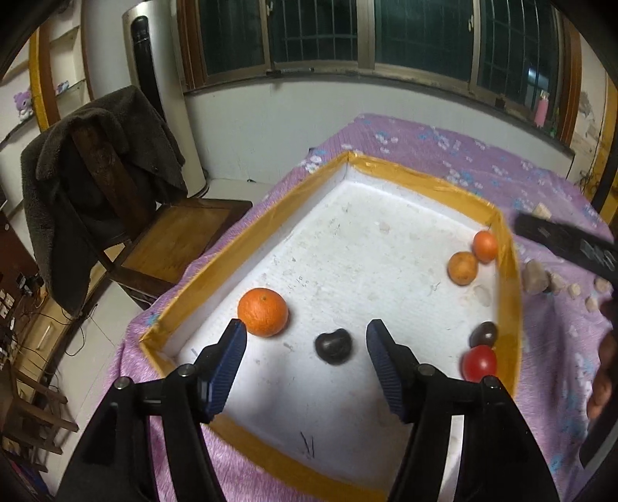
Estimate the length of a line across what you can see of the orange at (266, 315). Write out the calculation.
Real span ≈ 3.5 cm
Edges: (248, 290), (279, 333)
Span in the image = sqrt((279 - 248)^2 + (333 - 290)^2) = 53 px
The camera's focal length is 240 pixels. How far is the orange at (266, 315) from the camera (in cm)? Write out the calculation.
Depth = focal length * real span / span in the image = 240 * 3.5 / 53 = 15.8 cm
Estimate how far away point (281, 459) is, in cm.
9.9
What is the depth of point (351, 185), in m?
0.295
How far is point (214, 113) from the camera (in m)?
1.402
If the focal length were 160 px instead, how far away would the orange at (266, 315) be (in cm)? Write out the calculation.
Depth = focal length * real span / span in the image = 160 * 3.5 / 53 = 10.6 cm
